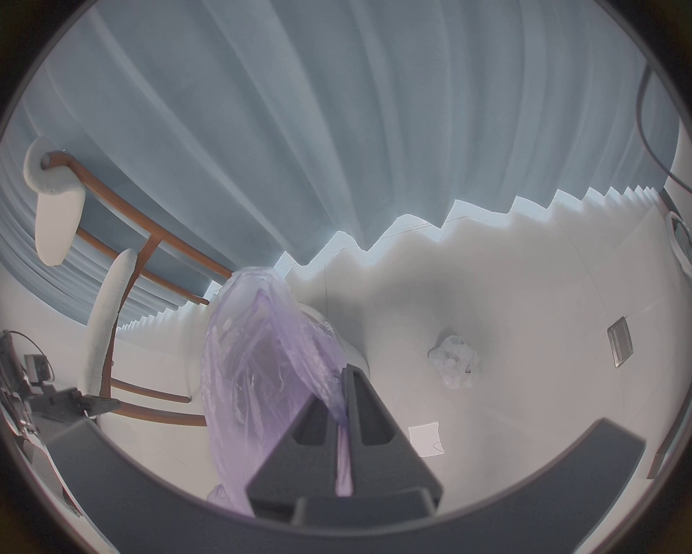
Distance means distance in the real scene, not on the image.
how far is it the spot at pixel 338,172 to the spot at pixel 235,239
349 mm

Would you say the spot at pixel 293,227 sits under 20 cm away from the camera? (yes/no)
no

